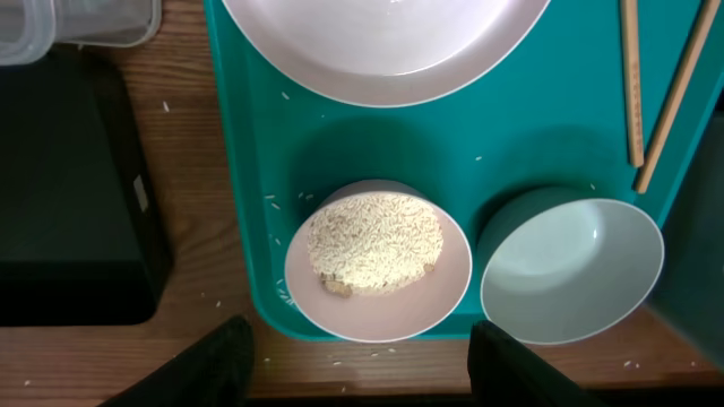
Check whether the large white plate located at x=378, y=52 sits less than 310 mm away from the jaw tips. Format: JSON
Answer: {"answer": true}
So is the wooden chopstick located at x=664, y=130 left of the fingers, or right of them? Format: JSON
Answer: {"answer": "right"}
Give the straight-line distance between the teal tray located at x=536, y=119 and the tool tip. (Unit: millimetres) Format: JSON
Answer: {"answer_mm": 208}
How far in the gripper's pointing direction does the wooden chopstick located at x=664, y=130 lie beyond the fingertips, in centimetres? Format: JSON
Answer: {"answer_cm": 16.9}
